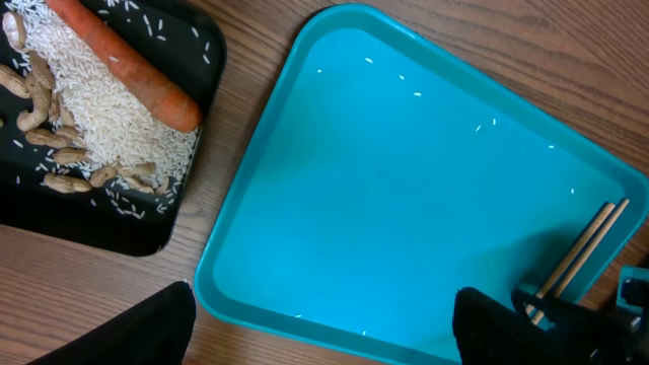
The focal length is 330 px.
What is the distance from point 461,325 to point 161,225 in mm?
261

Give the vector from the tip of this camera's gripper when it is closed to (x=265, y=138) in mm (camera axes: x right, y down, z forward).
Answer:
(-49, -72, 181)

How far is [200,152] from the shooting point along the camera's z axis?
0.273m

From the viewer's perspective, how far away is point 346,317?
35.7 cm

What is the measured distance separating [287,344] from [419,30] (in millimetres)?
335

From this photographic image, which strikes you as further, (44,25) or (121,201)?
(121,201)

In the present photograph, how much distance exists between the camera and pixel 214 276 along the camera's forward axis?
1.033ft

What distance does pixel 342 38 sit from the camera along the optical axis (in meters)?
0.259

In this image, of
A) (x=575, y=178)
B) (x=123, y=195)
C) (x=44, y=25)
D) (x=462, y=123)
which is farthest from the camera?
(x=575, y=178)

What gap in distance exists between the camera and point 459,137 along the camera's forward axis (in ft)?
0.995

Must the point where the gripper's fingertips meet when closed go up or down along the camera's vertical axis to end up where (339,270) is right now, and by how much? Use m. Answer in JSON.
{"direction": "down", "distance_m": 0.054}

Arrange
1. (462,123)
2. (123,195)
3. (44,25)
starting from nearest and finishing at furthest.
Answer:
(44,25) → (123,195) → (462,123)

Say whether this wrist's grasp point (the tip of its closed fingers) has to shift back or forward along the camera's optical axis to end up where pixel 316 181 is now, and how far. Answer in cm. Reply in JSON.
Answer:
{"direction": "forward", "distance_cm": 20.3}

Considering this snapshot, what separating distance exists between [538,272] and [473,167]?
0.550 feet

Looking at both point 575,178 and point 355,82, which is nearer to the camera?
point 355,82

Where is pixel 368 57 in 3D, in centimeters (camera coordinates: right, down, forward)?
(3.5, -10.3, 26.7)

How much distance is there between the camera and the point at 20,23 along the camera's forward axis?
0.714 feet

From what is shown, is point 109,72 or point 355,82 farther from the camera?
point 355,82

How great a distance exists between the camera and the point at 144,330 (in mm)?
70

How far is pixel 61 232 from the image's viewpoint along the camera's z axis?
0.793ft

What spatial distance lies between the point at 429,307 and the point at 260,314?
0.614ft

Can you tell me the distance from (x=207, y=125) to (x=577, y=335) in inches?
14.51

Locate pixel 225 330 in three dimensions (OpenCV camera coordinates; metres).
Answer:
(-0.103, 0.151, 0.339)

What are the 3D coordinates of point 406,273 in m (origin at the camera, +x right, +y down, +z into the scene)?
(0.086, 0.095, 0.348)

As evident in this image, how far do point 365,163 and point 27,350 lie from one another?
364mm

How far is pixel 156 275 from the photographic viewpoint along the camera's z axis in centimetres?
30.5

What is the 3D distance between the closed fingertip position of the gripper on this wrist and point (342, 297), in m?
0.267
